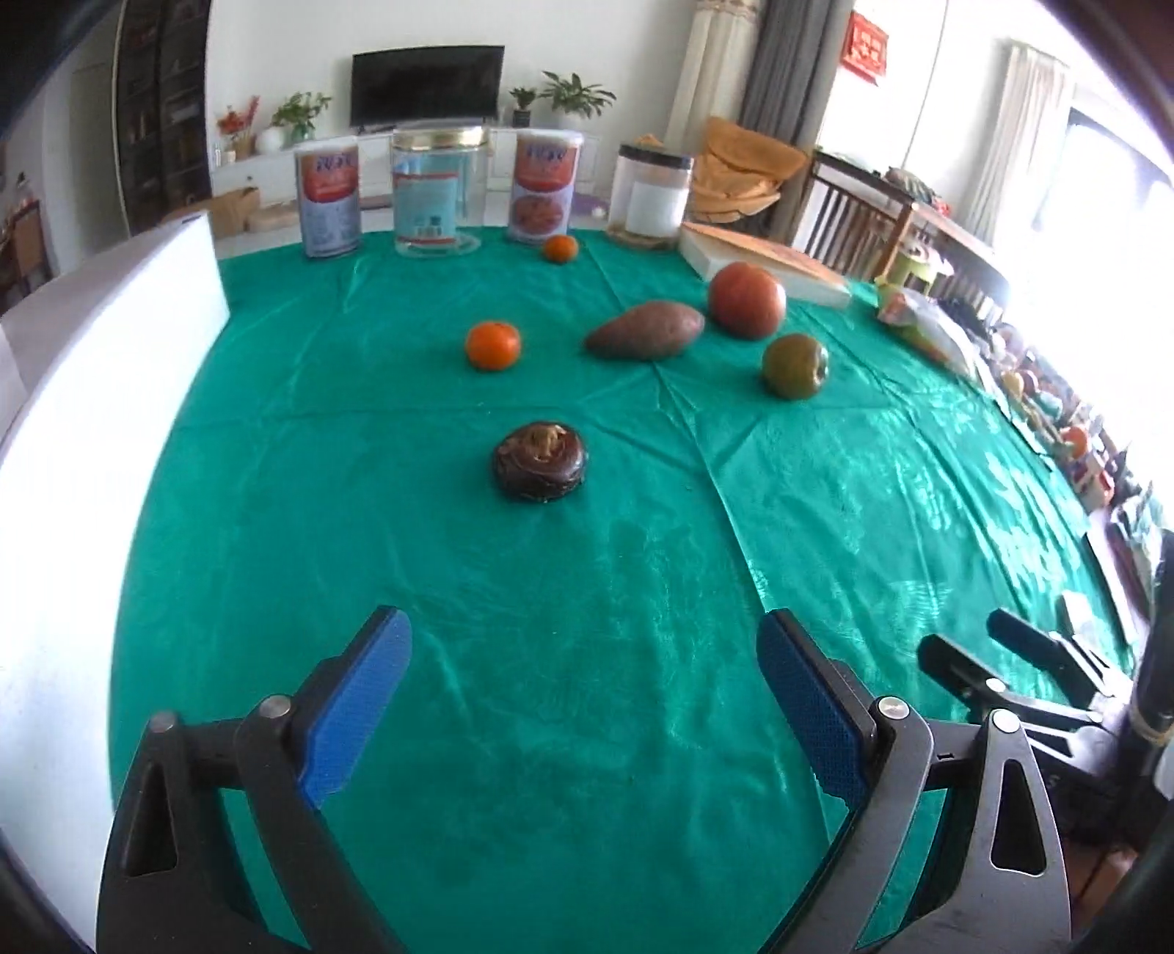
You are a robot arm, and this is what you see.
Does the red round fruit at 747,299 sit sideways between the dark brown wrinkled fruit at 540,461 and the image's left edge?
no

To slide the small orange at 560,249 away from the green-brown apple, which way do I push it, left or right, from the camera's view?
left

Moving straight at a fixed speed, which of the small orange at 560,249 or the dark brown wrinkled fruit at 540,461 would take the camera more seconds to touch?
the small orange

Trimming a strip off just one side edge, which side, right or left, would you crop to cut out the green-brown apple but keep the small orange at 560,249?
right

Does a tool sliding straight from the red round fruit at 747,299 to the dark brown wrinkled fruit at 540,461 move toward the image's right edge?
no

